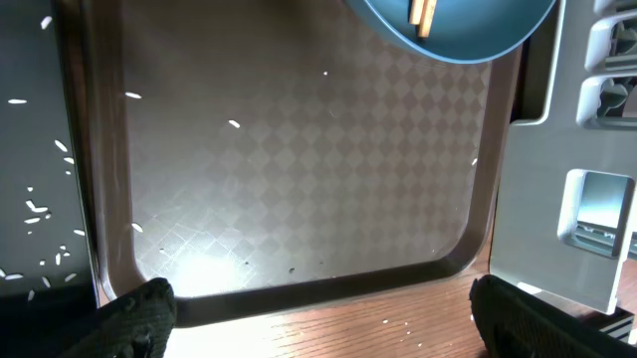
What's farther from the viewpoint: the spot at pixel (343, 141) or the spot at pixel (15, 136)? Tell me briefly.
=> That would be the spot at pixel (343, 141).
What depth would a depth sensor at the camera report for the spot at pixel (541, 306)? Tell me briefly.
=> It's 7.1 centimetres away.
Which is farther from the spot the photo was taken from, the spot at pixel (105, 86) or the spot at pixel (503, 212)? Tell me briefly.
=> Looks like the spot at pixel (503, 212).
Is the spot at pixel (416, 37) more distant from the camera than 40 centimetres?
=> nope
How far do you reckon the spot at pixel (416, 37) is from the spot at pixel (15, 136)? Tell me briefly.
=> Around 24.1 centimetres.
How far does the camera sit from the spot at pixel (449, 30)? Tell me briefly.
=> About 23.4 centimetres from the camera.
